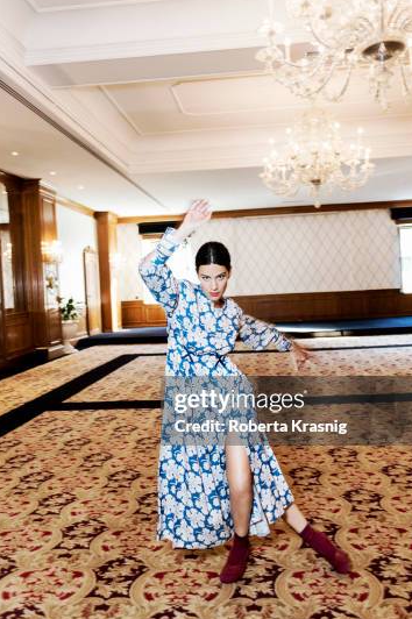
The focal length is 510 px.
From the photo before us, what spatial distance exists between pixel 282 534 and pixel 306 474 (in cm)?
80

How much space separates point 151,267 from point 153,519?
1551 mm

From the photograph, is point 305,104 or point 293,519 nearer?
point 293,519

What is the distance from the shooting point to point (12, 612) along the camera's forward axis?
2.02 m

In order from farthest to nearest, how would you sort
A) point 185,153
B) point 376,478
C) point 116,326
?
point 116,326
point 185,153
point 376,478

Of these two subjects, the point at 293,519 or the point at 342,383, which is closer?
the point at 293,519

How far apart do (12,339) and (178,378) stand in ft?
24.5

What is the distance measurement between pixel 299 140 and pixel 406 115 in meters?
2.51

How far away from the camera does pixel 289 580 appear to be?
7.04 feet

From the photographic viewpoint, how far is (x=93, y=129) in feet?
23.9

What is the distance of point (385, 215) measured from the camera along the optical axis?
45.2 feet

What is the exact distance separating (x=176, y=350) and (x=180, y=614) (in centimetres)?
99

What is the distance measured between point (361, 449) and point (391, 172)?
7715 millimetres

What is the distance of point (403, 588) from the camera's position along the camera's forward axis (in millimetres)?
2043

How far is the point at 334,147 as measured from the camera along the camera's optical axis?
697 centimetres

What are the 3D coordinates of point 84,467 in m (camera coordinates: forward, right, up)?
(3.66, -0.86, -1.12)

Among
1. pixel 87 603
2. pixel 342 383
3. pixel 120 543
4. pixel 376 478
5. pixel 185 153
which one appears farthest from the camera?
pixel 185 153

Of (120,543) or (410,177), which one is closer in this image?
(120,543)

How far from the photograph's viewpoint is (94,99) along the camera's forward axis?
22.5 ft

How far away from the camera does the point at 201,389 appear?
2.10 m

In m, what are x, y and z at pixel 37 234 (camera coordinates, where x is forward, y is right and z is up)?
(9.45, -3.12, 1.40)

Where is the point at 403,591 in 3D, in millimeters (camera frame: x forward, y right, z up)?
(2020, 776, -1108)

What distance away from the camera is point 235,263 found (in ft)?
46.7
